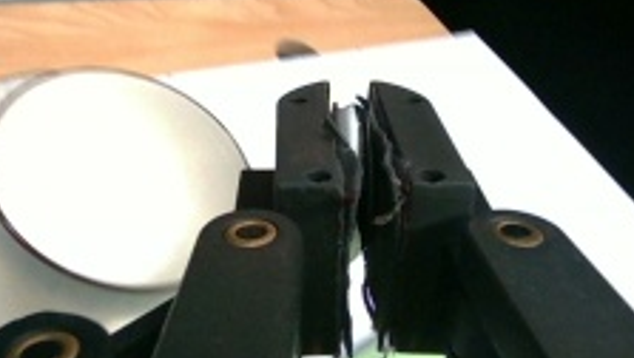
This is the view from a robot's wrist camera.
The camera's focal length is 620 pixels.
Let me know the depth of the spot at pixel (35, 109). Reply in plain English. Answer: Close to 256 millimetres.
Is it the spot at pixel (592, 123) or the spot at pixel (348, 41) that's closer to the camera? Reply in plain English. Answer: The closer one is the spot at pixel (348, 41).
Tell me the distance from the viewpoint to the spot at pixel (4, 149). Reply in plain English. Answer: Roughly 236 millimetres from the viewpoint.
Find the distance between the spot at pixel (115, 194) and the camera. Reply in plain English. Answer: About 279 millimetres.
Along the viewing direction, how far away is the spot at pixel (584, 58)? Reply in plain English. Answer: Depth: 1195 millimetres.
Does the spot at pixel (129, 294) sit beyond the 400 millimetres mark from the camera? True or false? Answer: false
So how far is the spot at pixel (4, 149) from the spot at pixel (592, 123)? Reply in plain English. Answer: It's about 1162 millimetres.
